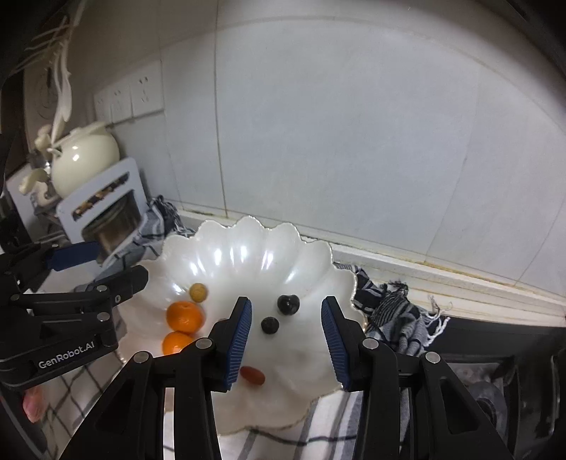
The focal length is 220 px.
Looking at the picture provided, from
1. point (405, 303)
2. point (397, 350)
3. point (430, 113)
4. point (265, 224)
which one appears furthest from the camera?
point (265, 224)

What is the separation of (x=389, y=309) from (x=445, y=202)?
0.524ft

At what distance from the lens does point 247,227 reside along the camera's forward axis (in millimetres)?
321

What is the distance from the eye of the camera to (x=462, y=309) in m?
0.27

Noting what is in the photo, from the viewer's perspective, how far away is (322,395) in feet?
0.49

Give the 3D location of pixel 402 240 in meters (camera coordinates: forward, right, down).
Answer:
(0.290, 0.171, -0.004)

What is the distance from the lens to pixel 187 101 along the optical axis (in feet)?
0.81

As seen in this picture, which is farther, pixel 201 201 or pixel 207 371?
pixel 201 201

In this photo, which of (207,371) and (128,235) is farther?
(128,235)

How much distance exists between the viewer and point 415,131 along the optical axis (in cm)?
19.3

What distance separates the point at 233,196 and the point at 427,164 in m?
0.29

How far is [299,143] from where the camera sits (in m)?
0.25

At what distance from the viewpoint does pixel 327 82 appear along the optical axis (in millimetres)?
192

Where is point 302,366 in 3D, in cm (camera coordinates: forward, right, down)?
(21.2, 1.8, 13.5)

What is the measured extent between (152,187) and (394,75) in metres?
0.45

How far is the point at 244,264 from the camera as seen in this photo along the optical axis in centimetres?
31.8

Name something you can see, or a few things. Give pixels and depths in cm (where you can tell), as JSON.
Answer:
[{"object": "yellow-brown round fruit", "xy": [198, 292], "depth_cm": 26.7}, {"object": "stove burner", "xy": [495, 393]}, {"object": "red fruit", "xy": [252, 375], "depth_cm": 19.7}, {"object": "white scalloped bowl", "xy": [248, 248], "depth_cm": 32.1}]

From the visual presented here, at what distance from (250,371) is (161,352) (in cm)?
10.6
